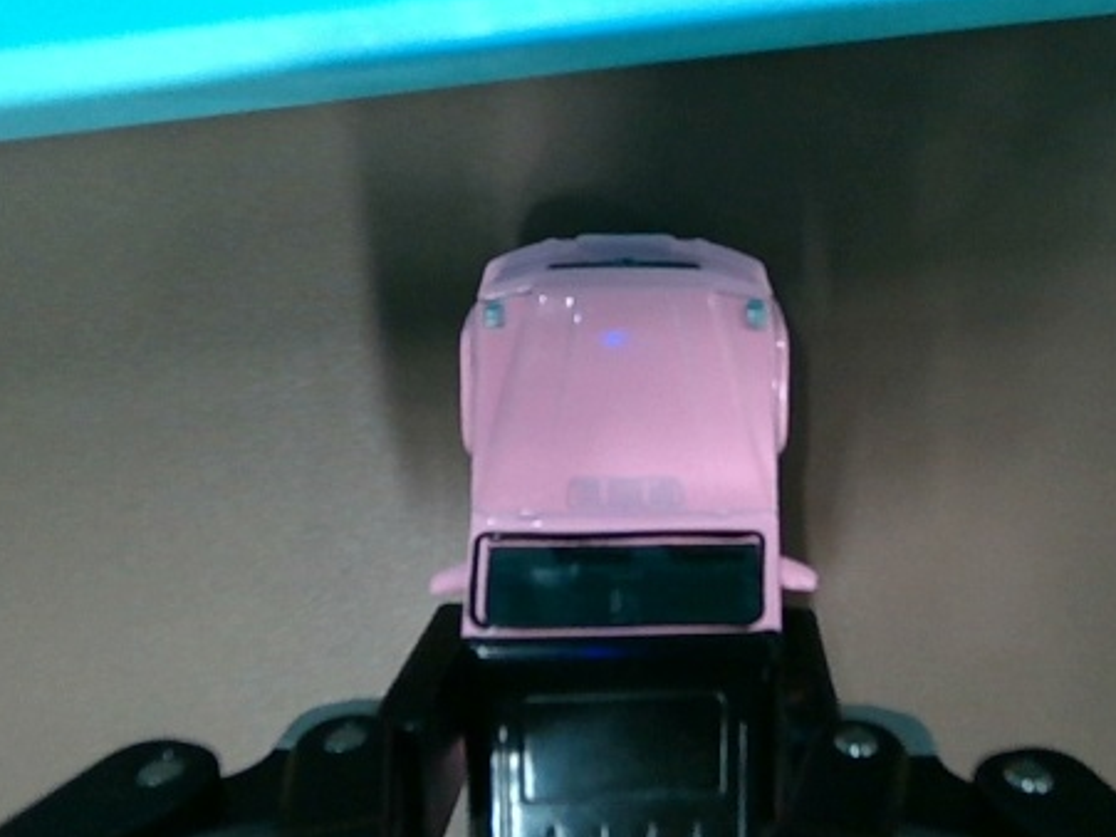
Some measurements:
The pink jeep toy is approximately 51mm in width.
